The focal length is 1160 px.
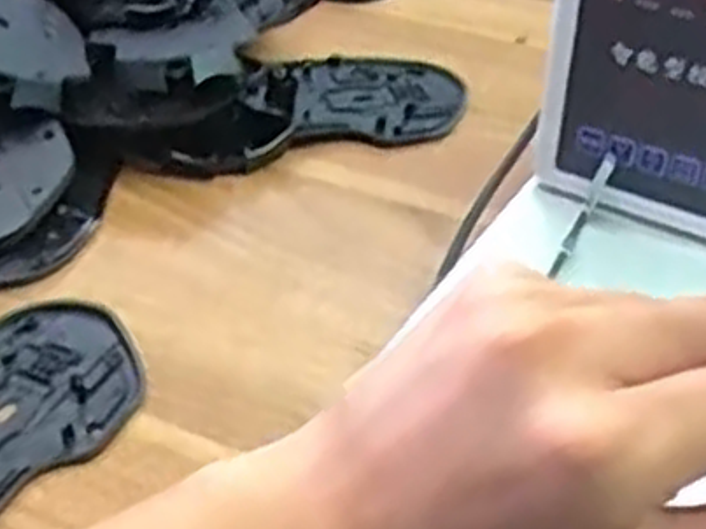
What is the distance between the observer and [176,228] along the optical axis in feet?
1.602

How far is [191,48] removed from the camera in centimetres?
51.7

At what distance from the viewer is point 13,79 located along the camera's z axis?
0.486m

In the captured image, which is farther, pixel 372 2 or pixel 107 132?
pixel 372 2

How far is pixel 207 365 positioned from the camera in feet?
1.377

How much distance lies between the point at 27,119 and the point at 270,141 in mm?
104

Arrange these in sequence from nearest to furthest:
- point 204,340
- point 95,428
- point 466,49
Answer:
point 95,428
point 204,340
point 466,49

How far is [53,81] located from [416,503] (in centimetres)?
32.3

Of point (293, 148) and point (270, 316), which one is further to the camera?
point (293, 148)

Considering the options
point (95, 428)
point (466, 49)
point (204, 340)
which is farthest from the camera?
point (466, 49)

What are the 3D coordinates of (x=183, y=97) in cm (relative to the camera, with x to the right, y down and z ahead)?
(-7.5, -7.4, 50.8)

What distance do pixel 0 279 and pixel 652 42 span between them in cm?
26.0

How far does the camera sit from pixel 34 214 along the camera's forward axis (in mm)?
466

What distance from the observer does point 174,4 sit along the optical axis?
1.880 feet

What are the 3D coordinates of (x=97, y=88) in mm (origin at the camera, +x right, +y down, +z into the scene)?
(-113, -78, 511)

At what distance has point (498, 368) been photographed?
227 mm

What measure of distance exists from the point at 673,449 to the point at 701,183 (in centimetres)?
23.3

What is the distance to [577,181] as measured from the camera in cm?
46.0

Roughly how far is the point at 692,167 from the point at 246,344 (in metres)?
0.180

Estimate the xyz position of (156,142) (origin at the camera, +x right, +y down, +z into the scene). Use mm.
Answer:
(-86, -54, 509)

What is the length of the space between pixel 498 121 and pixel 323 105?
0.281 feet

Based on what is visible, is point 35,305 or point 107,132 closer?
point 35,305

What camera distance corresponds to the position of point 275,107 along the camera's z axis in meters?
0.542
